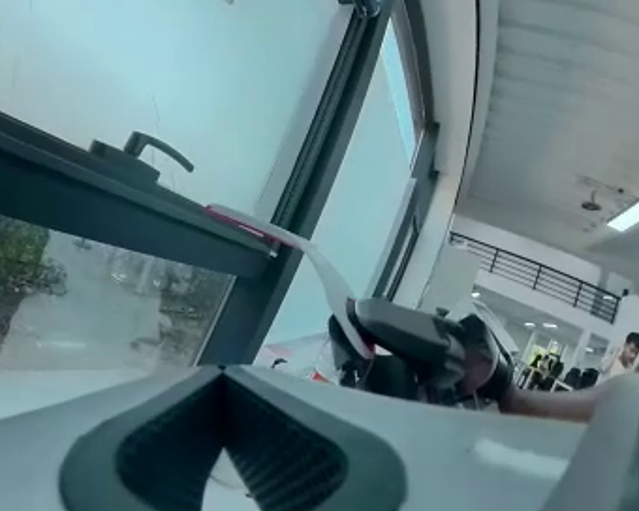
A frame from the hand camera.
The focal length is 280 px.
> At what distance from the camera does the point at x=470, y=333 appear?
9.5 inches
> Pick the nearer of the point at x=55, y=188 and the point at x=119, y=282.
the point at x=55, y=188
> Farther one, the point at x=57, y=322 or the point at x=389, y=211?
the point at x=389, y=211
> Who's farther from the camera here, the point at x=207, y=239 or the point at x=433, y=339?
the point at x=207, y=239
